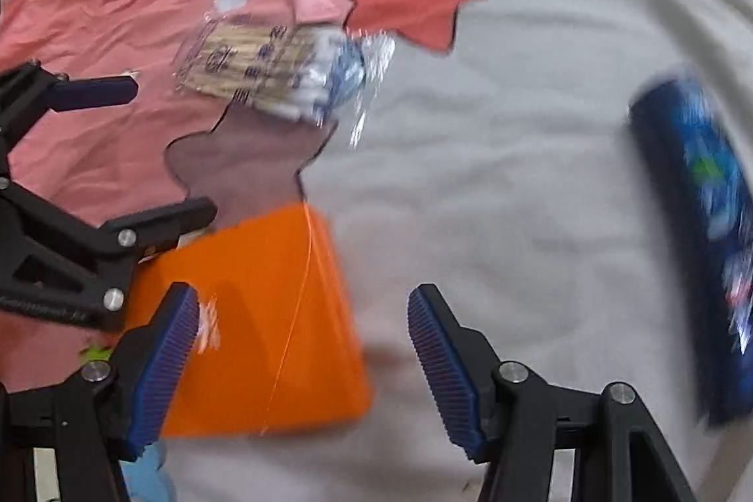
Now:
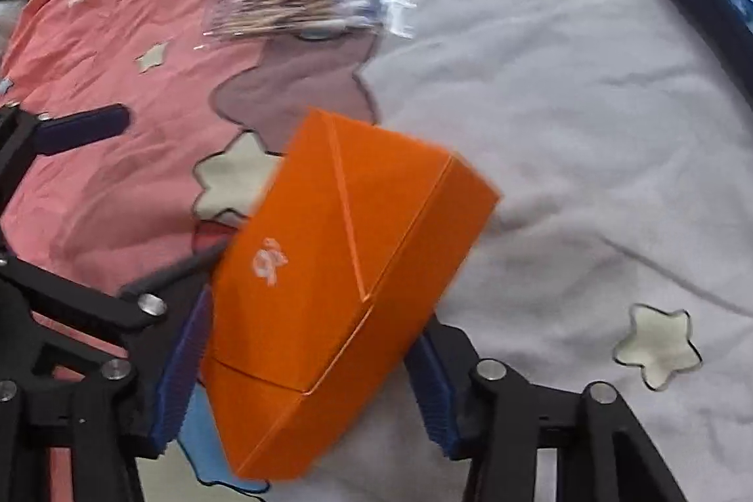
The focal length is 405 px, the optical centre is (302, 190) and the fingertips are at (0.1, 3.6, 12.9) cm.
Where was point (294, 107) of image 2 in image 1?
[236, 189]
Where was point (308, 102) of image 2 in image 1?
[249, 188]
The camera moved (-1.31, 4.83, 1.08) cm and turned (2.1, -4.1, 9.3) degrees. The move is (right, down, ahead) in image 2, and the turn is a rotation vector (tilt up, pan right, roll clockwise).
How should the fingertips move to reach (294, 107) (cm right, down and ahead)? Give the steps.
In image 1: (236, 189)
Lens distortion: small
Corrected for the turn = (236, 189) rotated by (-2.1, 4.1, -9.3) degrees = (267, 212)
Disparity in y = 212 − 107 = 105 px
Pixels from centre = 212 − 190 = 22 px
Depth = (focal length × move down − pixels from centre × move ahead) / disparity = (405 × 4.83 − 22 × 1.08) / 105 = (1956.15 − 23.76) / 105 = 1932.39 / 105 = 18.4 cm
Right of the camera = (x − centre x) × depth / focal length = (294 − 302) × 18.4 / 405 = -0.4 cm
Down from the camera = (y − centre y) × depth / focal length = (107 − 190) × 18.4 / 405 = -3.8 cm
Offset = (right, down, depth) − fingertips = (-0.4, -3.8, 18.4) − (0.1, 3.6, 12.9) = (-0.5, -7.4, 5.5) cm
Is that point where the fingertips would close? no
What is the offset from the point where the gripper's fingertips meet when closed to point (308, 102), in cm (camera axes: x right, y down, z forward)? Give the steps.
In image 1: (249, 188)
Lens distortion: small
Corrected for the turn = (249, 188) rotated by (-2.1, 4.1, -9.3) degrees = (280, 209)
Disparity in y = 209 − 102 = 107 px
Pixels from centre = 209 − 190 = 19 px
Depth = (focal length × move down − pixels from centre × move ahead) / disparity = (405 × 4.83 − 19 × 1.08) / 107 = (1956.15 − 20.52) / 107 = 1935.63 / 107 = 18.1 cm
Right of the camera = (x − centre x) × depth / focal length = (308 − 302) × 18.1 / 405 = 0.3 cm
Down from the camera = (y − centre y) × depth / focal length = (102 − 190) × 18.1 / 405 = -3.9 cm
Offset = (right, down, depth) − fingertips = (0.3, -3.9, 18.1) − (0.1, 3.6, 12.9) = (0.2, -7.5, 5.2) cm
Is that point where the fingertips would close? no
